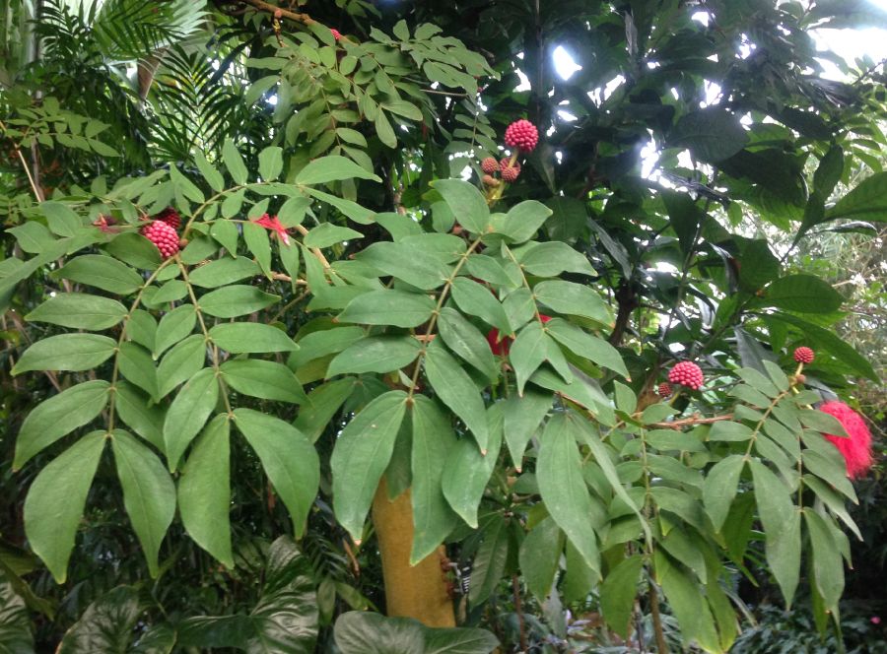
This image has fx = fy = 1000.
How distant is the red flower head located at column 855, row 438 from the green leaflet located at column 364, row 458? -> around 0.389 m
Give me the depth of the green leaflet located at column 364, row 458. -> around 0.450 m
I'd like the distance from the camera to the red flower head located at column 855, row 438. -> around 0.677 m
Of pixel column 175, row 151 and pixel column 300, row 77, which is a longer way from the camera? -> pixel column 175, row 151
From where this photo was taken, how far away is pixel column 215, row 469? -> around 0.438 m
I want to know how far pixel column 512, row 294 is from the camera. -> around 0.507 m
